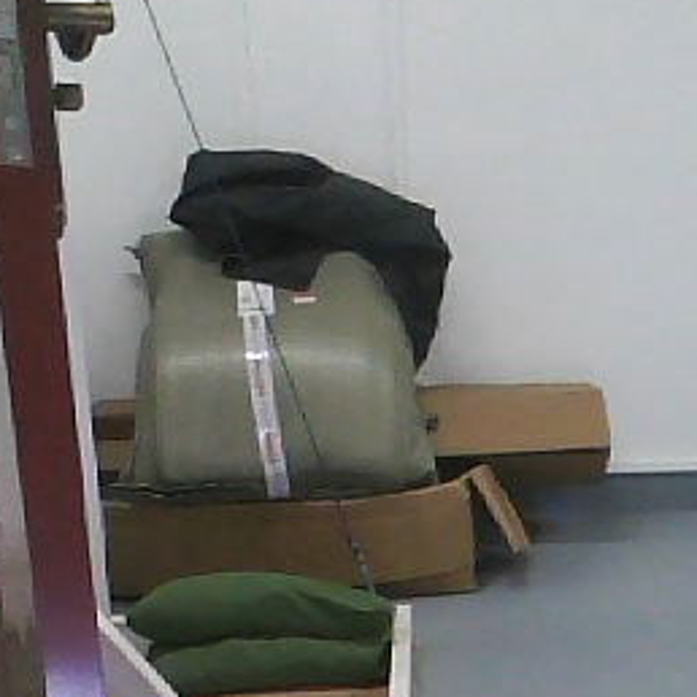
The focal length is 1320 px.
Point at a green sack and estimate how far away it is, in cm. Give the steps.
Pixel: (203, 606)
Edge pixels: (130, 611), (392, 605)
Apparent span = √((392 - 130)² + (611 - 605)²) = 262 px
True span ≈ 44.8 cm
Depth = focal length × true span / apparent span = 1320 × 44.8 / 262 = 225.7 cm
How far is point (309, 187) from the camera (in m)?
2.81
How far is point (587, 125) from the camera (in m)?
3.09
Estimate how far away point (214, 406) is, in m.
2.64
